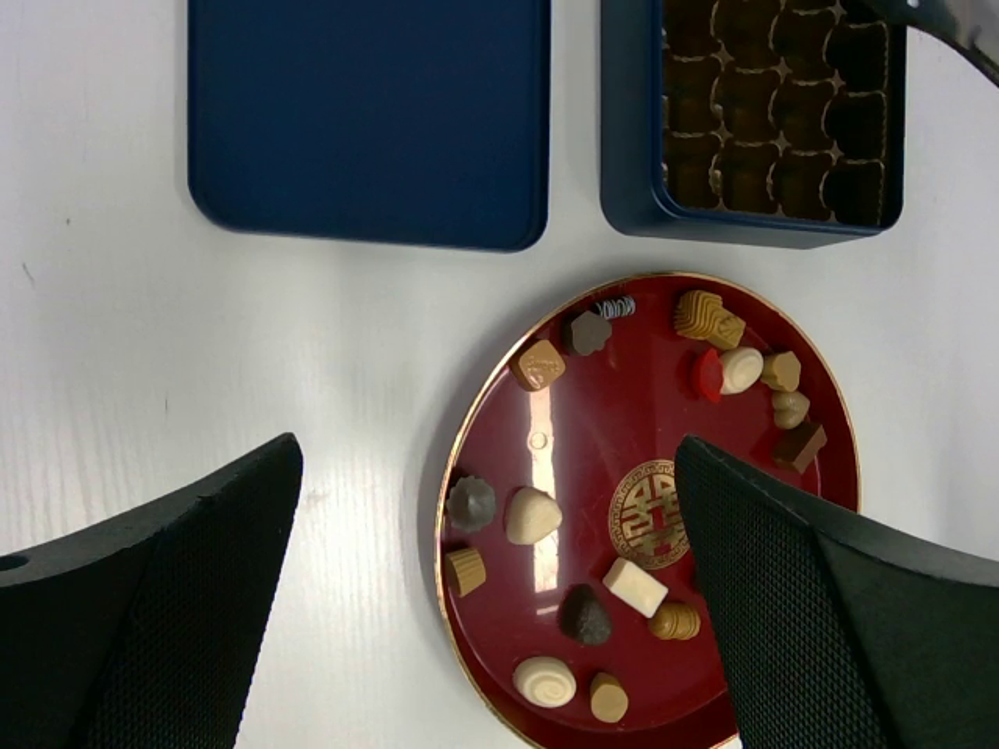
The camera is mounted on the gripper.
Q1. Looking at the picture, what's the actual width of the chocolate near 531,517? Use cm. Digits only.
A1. 3.1

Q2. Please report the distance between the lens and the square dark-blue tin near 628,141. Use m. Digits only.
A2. 0.343

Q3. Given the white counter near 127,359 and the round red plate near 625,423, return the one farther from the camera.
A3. round red plate

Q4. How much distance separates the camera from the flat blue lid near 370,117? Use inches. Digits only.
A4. 12.8

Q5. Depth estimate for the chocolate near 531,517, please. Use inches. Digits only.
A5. 13.5

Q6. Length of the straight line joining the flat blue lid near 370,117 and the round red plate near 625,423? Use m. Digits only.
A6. 0.228

